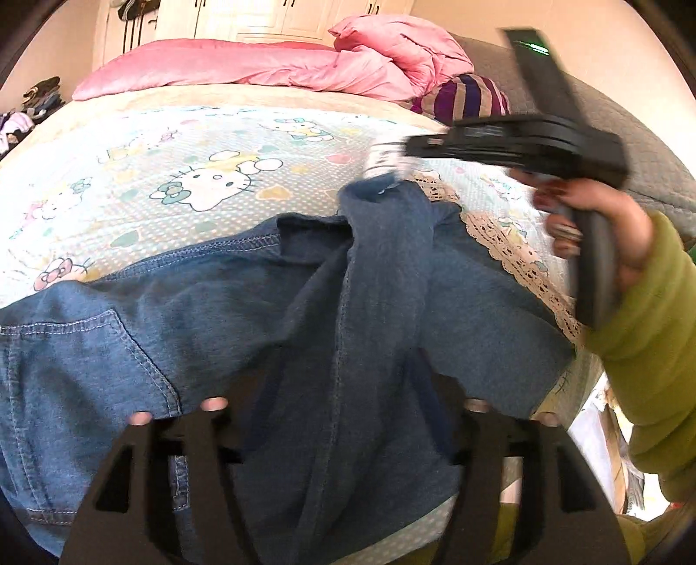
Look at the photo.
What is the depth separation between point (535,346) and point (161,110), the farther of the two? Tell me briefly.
163 mm.

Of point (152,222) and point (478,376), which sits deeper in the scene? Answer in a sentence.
It would be point (152,222).

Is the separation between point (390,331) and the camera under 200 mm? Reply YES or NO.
YES.

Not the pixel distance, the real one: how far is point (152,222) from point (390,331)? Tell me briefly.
~203 mm

